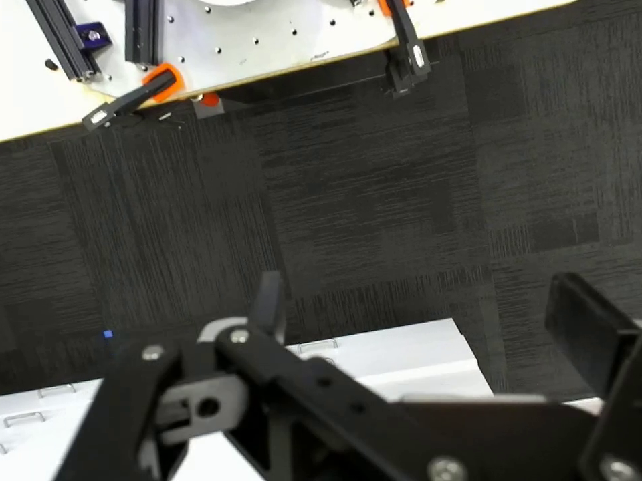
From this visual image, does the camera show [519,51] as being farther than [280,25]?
Yes

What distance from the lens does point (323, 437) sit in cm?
8.3

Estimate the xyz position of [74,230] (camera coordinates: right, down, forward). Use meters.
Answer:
(-0.798, -0.031, 1.599)

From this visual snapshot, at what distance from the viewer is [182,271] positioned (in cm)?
161.1

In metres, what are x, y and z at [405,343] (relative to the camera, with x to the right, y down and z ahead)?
(0.233, 0.285, 1.349)

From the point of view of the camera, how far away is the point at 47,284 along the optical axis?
5.398 ft

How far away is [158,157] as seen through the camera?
153.3cm

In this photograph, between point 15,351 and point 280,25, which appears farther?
point 15,351

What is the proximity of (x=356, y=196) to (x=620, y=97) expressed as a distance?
2.677ft

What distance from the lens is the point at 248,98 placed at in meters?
1.476

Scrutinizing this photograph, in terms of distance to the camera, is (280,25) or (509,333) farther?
(509,333)

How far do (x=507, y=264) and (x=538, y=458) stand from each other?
1.570 metres

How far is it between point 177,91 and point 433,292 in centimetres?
122.2

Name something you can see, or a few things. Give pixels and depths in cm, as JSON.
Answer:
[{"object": "clamped table", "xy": [3, 100], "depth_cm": 54.7}]

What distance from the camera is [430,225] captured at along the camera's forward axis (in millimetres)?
1536

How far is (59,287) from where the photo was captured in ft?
5.399

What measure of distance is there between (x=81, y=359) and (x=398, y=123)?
132.3cm

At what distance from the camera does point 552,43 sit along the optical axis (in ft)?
4.592
